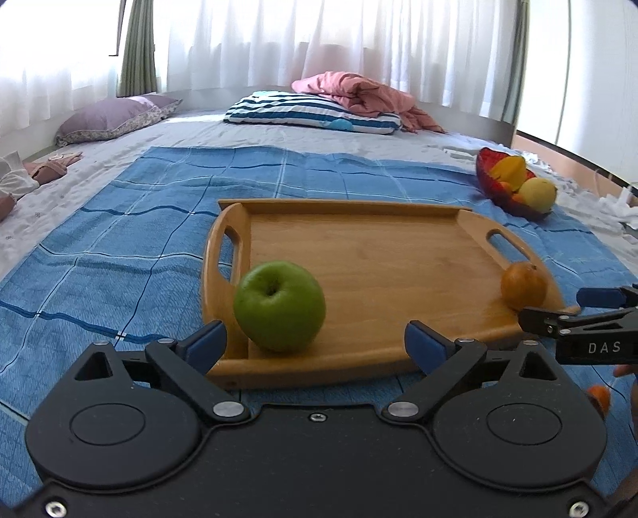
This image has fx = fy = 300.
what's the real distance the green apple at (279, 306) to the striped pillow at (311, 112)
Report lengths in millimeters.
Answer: Just about 1034 millimetres.
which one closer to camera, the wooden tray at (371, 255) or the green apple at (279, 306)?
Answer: Going with the green apple.
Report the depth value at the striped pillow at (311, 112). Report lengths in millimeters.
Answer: Close to 1045 millimetres.
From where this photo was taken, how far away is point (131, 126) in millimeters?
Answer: It's roughly 988 millimetres from the lens.
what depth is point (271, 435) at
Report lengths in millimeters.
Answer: About 53 millimetres.
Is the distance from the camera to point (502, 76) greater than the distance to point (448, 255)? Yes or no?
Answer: Yes.
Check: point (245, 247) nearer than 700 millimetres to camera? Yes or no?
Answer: Yes.
